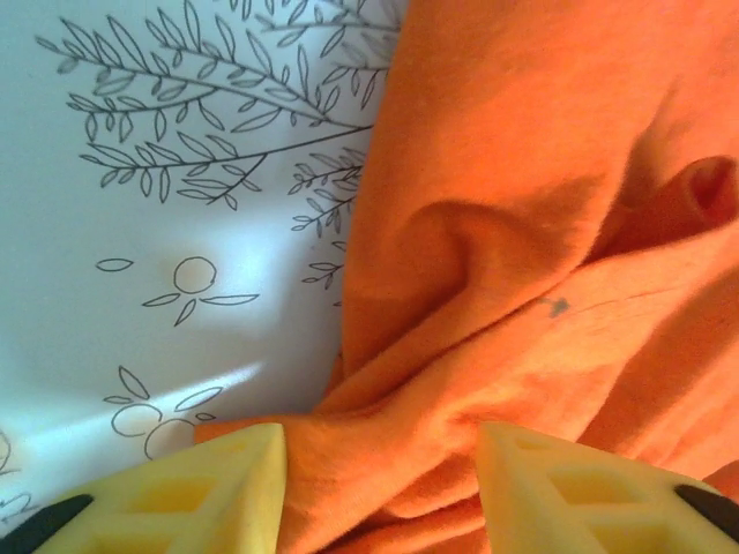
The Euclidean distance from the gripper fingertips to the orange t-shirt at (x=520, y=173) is 0.062m.
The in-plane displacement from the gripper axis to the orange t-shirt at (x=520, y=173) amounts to 0.028m to the right and 0.051m up.
